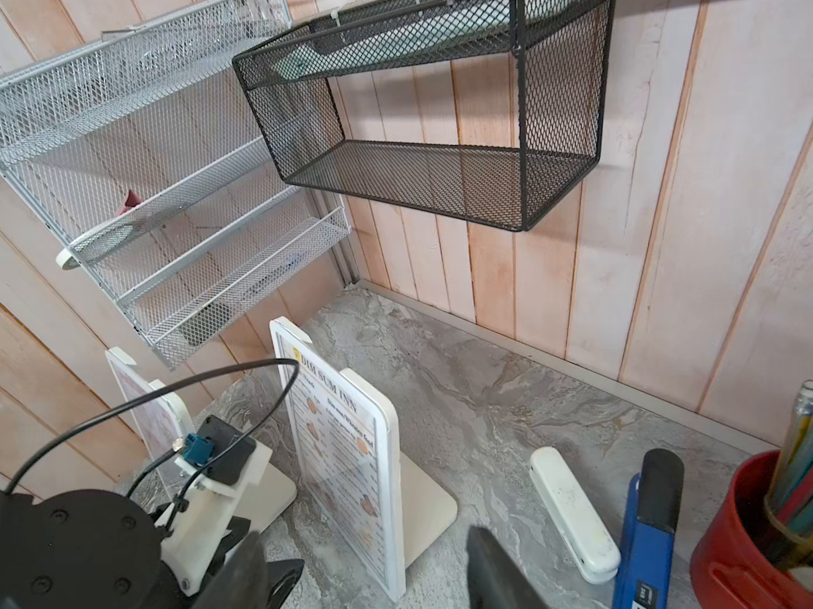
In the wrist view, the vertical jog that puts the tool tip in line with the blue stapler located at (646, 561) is 0.192m down.
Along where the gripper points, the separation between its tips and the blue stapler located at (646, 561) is 0.131m.
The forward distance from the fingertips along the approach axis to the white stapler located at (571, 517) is 0.173m.
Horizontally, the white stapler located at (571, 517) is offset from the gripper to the right.
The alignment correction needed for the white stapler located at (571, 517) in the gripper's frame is 0.172m to the right and 0.198m down.
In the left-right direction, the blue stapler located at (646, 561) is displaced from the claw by 0.208m to the right.
